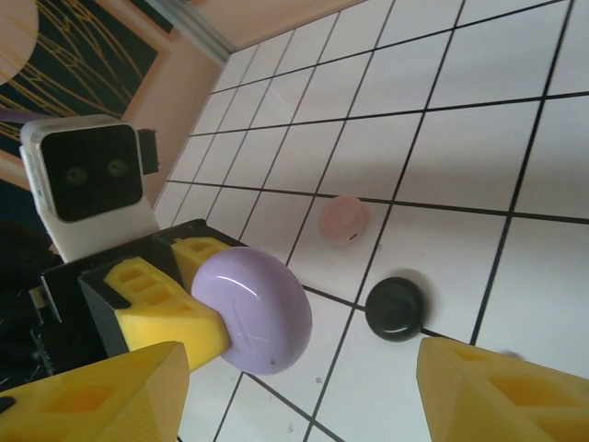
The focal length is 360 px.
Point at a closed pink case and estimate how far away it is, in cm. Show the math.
Position in the image: (342, 220)
Edges: (328, 241), (358, 199)
Apparent size = sqrt((358 - 328)^2 + (241 - 199)^2) = 52 px
True size ≈ 4.8 cm
Distance from the camera = focal length * true size / apparent size = 360 * 4.8 / 52 = 33.2 cm
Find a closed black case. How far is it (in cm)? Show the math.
Position in the image: (396, 308)
Edges: (395, 276), (395, 341)
Apparent size = 341 - 276 = 65 px
True size ≈ 4.8 cm
Distance from the camera = focal length * true size / apparent size = 360 * 4.8 / 65 = 26.6 cm
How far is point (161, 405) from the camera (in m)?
0.078
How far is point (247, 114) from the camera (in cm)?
59.7
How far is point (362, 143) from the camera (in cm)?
39.3
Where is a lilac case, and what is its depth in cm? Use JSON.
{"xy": [253, 308], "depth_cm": 11.9}
